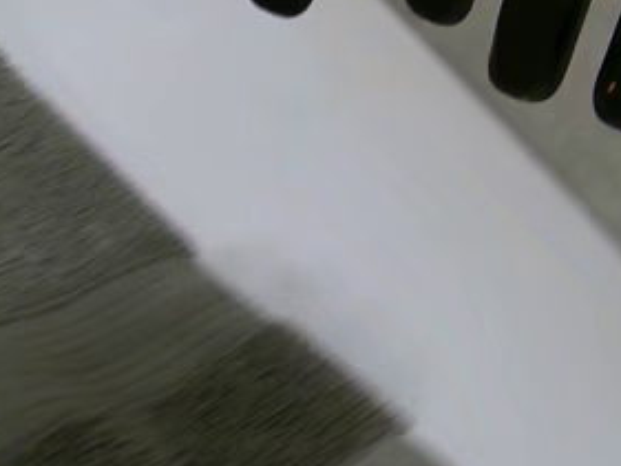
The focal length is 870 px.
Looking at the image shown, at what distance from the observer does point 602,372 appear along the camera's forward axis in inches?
19.75

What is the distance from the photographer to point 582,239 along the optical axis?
596mm

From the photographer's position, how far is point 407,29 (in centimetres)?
65.6

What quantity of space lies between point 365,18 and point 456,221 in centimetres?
18.9

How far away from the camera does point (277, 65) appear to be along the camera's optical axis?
1.718 ft

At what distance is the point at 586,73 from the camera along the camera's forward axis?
61.3 centimetres

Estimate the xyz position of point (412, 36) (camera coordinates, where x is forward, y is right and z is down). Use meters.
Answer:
(0.653, 0.076, -0.146)

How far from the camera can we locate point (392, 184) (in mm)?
511

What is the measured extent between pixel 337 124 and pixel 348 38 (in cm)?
10.2

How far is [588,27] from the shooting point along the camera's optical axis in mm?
605

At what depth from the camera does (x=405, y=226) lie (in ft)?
1.619

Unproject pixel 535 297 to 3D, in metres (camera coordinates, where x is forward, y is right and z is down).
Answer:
(0.517, 0.133, 0.038)

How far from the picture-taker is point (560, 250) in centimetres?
57.1

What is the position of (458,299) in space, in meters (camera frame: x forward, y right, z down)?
(0.478, 0.081, 0.036)
